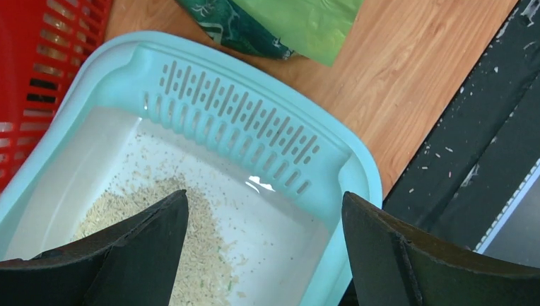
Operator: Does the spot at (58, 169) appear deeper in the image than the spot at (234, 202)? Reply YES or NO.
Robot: NO.
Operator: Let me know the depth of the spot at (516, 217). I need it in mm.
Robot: That's 358 mm.
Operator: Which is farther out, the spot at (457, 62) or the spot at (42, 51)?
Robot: The spot at (457, 62) sits farther back.
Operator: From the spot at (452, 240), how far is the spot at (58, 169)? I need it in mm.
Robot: I get 443 mm.
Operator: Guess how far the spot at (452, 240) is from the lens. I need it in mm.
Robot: That's 364 mm.
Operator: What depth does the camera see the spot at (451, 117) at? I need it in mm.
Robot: About 365 mm from the camera.
